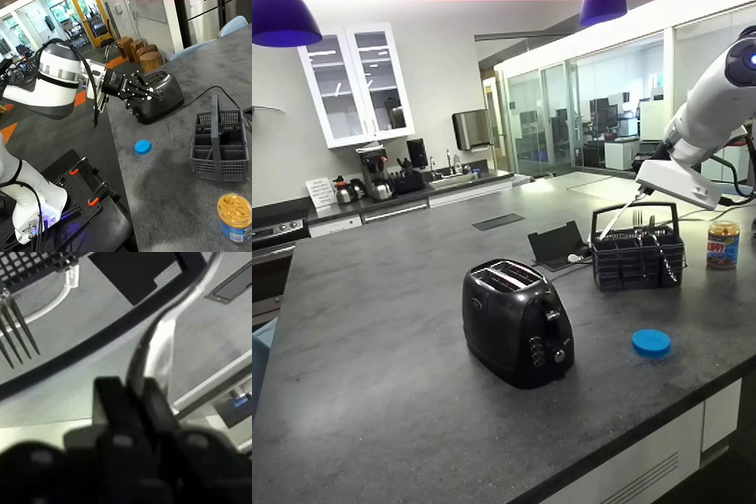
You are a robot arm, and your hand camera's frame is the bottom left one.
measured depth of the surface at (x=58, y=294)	74.7 centimeters
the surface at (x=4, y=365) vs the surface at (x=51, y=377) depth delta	53.8 centimeters
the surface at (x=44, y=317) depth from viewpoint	79.6 centimeters
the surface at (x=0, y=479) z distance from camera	11.0 centimeters
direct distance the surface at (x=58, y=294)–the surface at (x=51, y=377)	43.1 centimeters
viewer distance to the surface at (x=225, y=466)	12.5 centimeters
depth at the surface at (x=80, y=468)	12.7 centimeters
